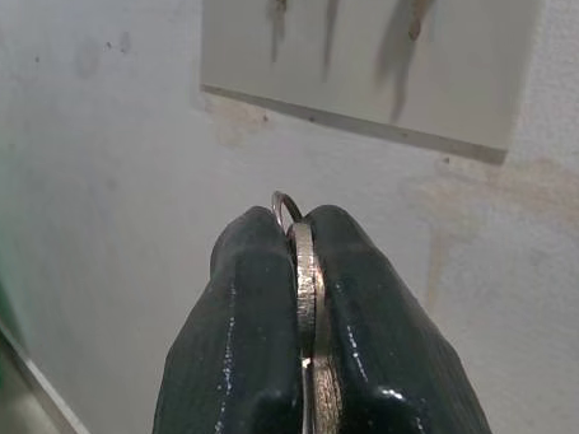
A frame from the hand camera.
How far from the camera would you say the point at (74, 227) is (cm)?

82.8 centimeters

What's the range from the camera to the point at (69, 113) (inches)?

29.5 inches

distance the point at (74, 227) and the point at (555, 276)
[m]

0.721 meters

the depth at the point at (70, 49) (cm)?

69.7 centimeters

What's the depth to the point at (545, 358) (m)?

0.339 meters

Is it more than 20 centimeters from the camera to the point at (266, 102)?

yes

